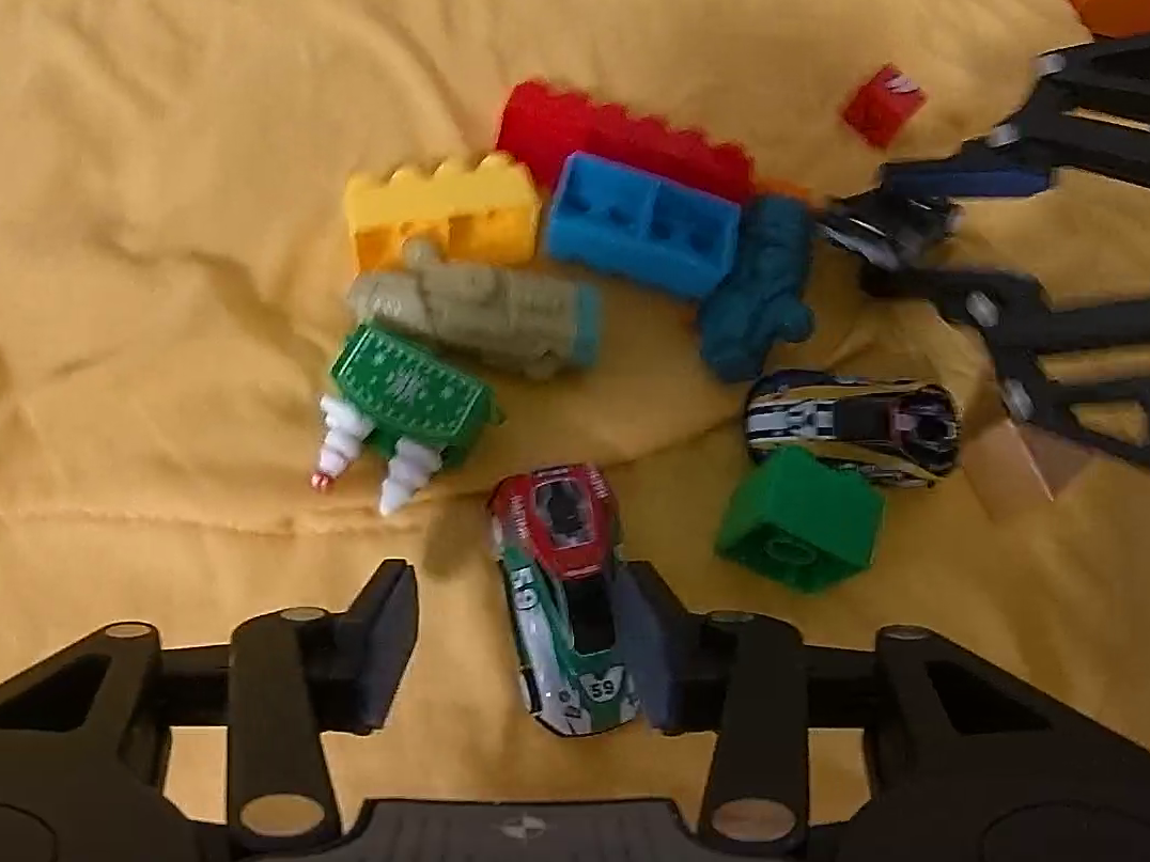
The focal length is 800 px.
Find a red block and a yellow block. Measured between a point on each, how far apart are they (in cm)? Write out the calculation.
Red block: pixel (614, 144), depth ~ 21.3 cm
Yellow block: pixel (443, 208), depth ~ 19.9 cm
Offset in the image plane ~ 5.1 cm
Depth offset = 21.3 - 19.9 = 1.4 cm
Total distance = sqrt(offset in the image plane**2 + depth offset**2) = sqrt(5.1**2 + 1.4**2) = 5.3 cm
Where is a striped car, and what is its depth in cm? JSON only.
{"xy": [854, 427], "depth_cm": 19.6}
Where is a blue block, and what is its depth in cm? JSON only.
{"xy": [640, 219], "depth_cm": 20.9}
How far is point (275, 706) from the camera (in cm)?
7.8
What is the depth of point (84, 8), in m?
0.228
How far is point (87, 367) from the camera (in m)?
0.186
